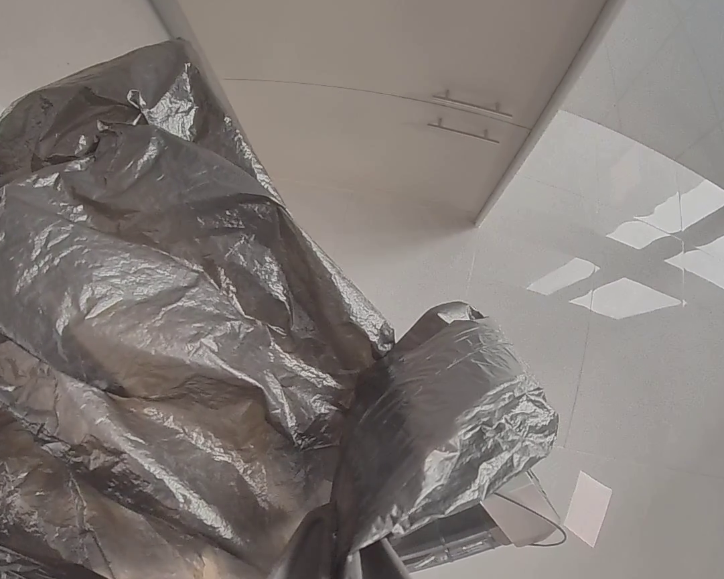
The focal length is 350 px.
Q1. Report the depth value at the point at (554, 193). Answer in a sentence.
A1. The depth at the point at (554, 193) is 104cm.

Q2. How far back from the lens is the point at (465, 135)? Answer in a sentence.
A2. The camera is separated from the point at (465, 135) by 69cm.

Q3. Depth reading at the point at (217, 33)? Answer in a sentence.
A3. The range from the camera to the point at (217, 33) is 55cm.

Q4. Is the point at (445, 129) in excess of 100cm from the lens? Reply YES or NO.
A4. NO

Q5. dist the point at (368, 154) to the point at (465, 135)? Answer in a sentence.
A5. From the point at (368, 154) to the point at (465, 135) it is 25cm.

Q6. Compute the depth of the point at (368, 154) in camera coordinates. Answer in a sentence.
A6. The depth at the point at (368, 154) is 85cm.

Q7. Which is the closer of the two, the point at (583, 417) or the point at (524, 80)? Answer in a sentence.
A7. The nearer to the camera, of the point at (583, 417) and the point at (524, 80), is the point at (524, 80).

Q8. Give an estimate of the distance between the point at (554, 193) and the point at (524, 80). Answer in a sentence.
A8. The distance of the point at (554, 193) from the point at (524, 80) is about 62cm.

